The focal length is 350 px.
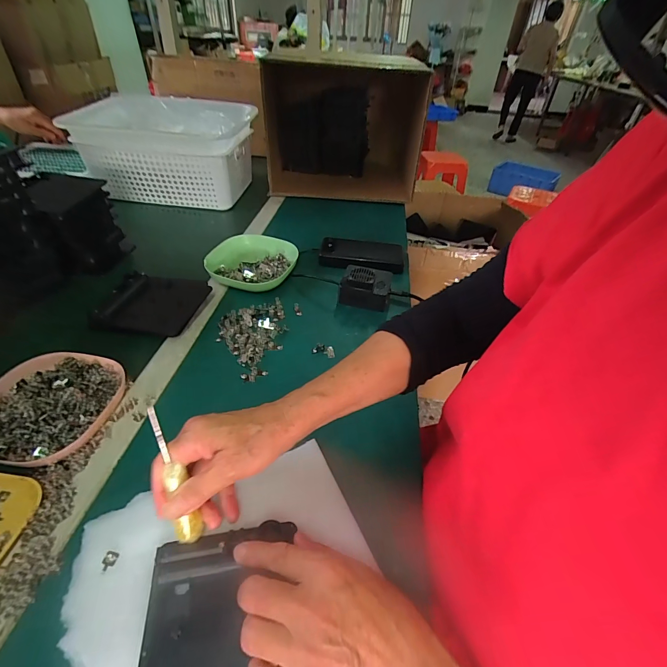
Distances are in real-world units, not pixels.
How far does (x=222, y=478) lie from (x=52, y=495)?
181mm

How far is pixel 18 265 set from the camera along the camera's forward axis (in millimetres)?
485

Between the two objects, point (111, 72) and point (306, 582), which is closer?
point (306, 582)

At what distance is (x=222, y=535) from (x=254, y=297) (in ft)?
1.16

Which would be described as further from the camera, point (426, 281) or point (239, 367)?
point (426, 281)

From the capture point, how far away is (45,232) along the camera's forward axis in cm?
51.6

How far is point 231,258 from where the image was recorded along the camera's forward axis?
0.63 meters

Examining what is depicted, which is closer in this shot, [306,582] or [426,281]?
[306,582]

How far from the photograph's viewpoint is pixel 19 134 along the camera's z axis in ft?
2.96

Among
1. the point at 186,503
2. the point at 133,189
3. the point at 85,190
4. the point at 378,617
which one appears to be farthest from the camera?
the point at 133,189

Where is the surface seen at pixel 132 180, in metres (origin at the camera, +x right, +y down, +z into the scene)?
(-0.450, -0.343, 0.784)

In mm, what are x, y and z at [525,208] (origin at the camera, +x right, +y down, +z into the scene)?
(906, -593, 1657)

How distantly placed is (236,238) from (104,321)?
0.26 metres

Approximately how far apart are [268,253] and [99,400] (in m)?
0.37

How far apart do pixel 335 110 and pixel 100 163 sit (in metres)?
0.58

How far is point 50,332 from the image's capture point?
516 mm

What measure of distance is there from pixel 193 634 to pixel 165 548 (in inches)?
2.40

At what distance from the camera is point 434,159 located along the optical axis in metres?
2.10

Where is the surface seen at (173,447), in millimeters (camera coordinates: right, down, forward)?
(-124, 88, 270)

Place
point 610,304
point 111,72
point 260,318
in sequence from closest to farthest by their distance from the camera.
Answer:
point 610,304, point 260,318, point 111,72

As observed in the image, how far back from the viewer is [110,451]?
0.35m

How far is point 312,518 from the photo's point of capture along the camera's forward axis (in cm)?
30.4

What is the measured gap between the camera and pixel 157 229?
0.82m
